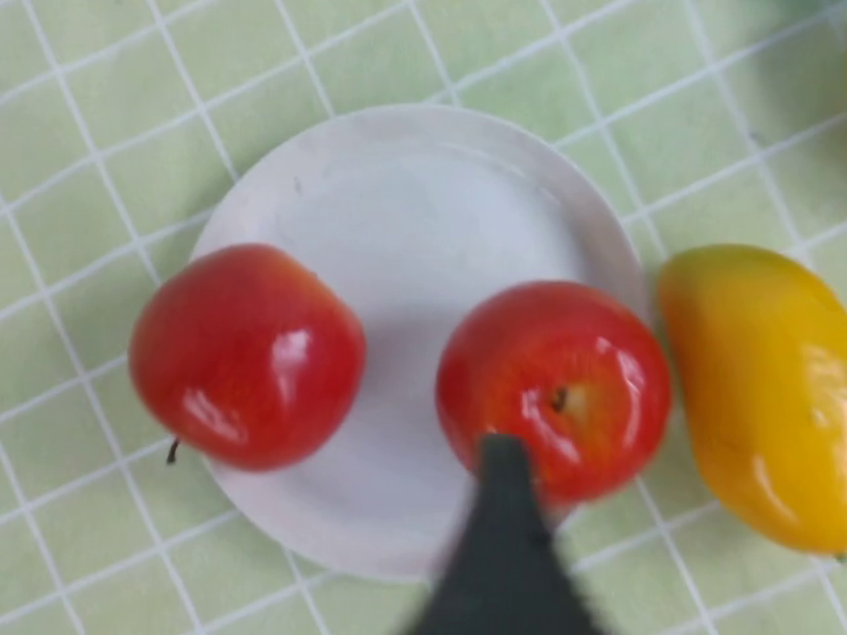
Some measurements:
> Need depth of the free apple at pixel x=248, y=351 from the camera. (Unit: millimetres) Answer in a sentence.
The range from the camera to the free apple at pixel x=248, y=351 is 254 millimetres.
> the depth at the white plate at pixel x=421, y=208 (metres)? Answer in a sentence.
In this image, the depth of the white plate at pixel x=421, y=208 is roughly 0.323 metres.
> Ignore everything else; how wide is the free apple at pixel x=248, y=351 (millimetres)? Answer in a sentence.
A gripper closing on the free apple at pixel x=248, y=351 needs an opening of about 75 millimetres.
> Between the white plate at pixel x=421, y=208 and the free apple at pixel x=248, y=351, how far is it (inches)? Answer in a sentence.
The distance of the free apple at pixel x=248, y=351 from the white plate at pixel x=421, y=208 is about 4.1 inches.
